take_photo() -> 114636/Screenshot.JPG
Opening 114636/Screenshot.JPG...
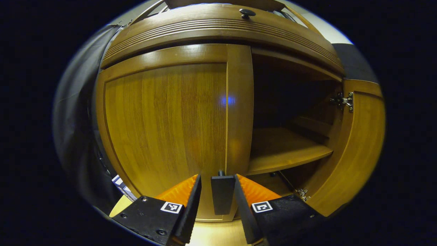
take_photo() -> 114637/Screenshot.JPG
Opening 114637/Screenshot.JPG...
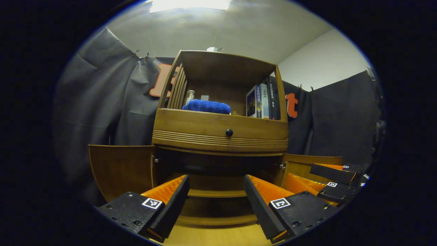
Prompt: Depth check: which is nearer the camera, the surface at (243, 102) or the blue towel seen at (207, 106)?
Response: I'd say the blue towel seen at (207, 106).

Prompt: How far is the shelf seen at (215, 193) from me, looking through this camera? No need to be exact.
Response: 0.38 m from the camera.

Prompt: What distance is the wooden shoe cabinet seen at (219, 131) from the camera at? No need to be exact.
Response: 0.37 m or so.

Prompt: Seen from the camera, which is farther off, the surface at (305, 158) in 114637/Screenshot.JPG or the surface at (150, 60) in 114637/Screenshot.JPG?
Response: The farther one is the surface at (150, 60) in 114637/Screenshot.JPG.

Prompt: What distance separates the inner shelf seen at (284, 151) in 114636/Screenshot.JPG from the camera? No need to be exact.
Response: The camera is 0.21 m from the inner shelf seen at (284, 151) in 114636/Screenshot.JPG.

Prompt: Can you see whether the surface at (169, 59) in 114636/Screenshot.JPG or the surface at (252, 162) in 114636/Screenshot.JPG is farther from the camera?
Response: The surface at (252, 162) in 114636/Screenshot.JPG is further.

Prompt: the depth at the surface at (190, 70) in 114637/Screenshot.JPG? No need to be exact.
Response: Approximately 0.67 m.

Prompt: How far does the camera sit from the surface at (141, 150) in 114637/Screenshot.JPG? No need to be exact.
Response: Close to 0.27 m.

